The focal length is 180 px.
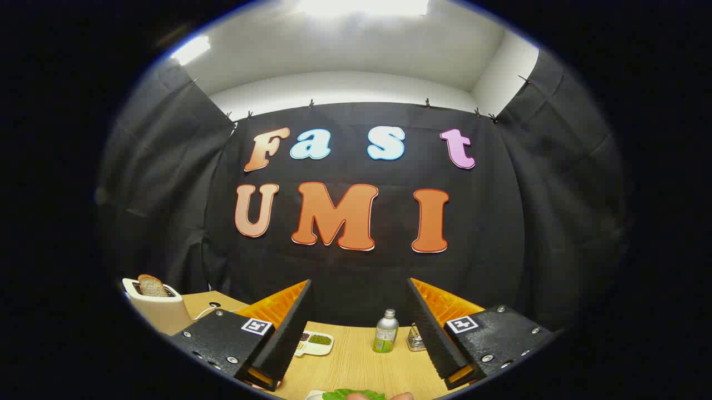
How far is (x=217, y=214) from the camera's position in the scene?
35.96 inches

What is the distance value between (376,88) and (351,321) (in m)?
2.13

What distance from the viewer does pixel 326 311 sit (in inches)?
26.48

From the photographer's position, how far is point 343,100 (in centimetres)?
134.4

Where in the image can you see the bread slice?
(152, 286)

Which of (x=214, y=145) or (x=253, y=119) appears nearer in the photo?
(x=214, y=145)

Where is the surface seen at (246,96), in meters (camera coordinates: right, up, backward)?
(-1.395, 1.542, -1.465)

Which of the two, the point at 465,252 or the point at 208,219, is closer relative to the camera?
the point at 465,252

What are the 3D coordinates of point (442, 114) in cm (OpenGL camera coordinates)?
(57.5, 75.3, -104.7)

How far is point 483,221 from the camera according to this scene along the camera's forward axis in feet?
2.46

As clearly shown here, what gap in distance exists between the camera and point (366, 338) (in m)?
0.48

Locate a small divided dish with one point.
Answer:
[316, 343]

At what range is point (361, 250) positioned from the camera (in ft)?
2.45

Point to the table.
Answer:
(356, 364)

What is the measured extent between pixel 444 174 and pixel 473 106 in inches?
60.69

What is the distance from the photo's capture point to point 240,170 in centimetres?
100.5

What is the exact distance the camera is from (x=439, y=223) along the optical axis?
2.476 feet

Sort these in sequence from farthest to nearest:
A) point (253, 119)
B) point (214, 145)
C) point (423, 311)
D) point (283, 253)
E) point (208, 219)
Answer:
point (253, 119) > point (214, 145) > point (208, 219) > point (283, 253) > point (423, 311)

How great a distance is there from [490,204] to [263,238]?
117.9 centimetres

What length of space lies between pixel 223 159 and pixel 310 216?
0.97 meters
